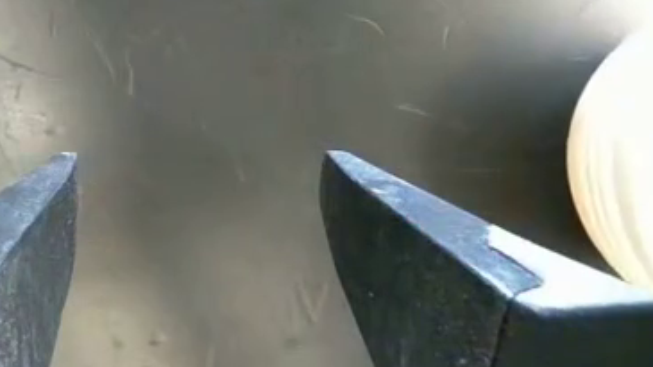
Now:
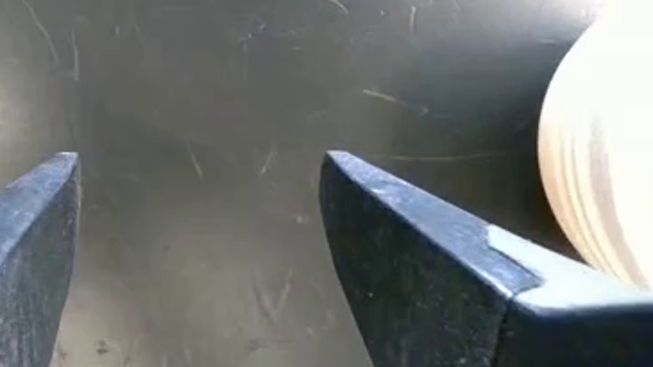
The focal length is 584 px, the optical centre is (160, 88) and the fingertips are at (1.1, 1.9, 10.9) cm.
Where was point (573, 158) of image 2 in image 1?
[598, 170]
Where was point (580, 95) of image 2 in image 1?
[606, 111]
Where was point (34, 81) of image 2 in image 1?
[91, 96]
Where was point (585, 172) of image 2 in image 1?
[610, 184]
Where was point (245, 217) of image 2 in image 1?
[282, 222]
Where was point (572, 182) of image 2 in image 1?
[597, 193]
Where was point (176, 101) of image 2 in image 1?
[219, 114]
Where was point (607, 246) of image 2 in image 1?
[630, 253]
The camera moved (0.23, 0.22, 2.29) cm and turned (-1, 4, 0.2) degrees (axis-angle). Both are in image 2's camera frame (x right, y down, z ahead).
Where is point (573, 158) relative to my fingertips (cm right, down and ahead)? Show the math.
Match in image 1: (598, 170)
Lens distortion: small
Without the rotation = (598, 170) rotated by (1, -4, -0.2) degrees = (537, 155)
Parallax in x = 537 - 573 = -36 px
Pixels from centre = 537 - 160 = 377 px
Depth = (focal length * move right - pixels from centre * move ahead) / parallax = (584 * 0.23 - 377 * 2.29) / (-36) = (134.32 - 863.33) / (-36) = -729.01 / (-36) = 20.3 cm
Right of the camera ~ 14.6 cm
Down from the camera ~ 2.5 cm
Offset = (right, down, depth) - fingertips = (14.6, 2.5, 20.3) - (1.1, 1.9, 10.9) = (13.5, 0.6, 9.4) cm
Would the fingertips close on that exact spot? no
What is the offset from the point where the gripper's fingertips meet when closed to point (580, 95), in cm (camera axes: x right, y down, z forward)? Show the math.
Match in image 1: (606, 111)
Lens distortion: small
Without the rotation = (606, 111) rotated by (1, -4, -0.2) degrees = (544, 99)
Parallax in x = 544 - 580 = -36 px
Pixels from centre = 544 - 160 = 384 px
Depth = (focal length * move right - pixels from centre * move ahead) / parallax = (584 * 0.23 - 384 * 2.29) / (-36) = (134.32 - 879.36) / (-36) = -745.04 / (-36) = 20.7 cm
Right of the camera ~ 15.1 cm
Down from the camera ~ 0.3 cm
Offset = (right, down, depth) - fingertips = (15.1, 0.3, 20.7) - (1.1, 1.9, 10.9) = (14.0, -1.6, 9.8) cm
Would the fingertips close on that exact spot? no
